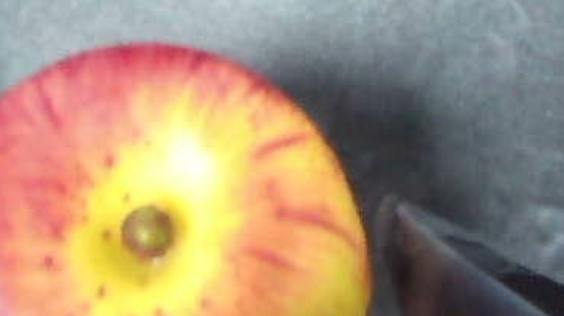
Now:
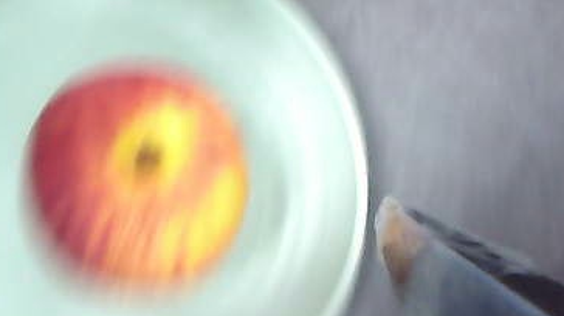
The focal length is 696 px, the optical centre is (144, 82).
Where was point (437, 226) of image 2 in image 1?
on the gripper
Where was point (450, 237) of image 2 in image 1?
on the gripper
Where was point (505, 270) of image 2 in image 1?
on the gripper
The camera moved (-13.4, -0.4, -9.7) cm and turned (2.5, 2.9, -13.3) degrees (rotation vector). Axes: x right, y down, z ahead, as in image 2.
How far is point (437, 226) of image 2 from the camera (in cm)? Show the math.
Match in image 1: it moves with the camera, so can't triangulate
Estimated depth ≈ 12.0 cm
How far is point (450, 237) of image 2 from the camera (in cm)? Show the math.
Match in image 1: it moves with the camera, so can't triangulate
Estimated depth ≈ 11.5 cm
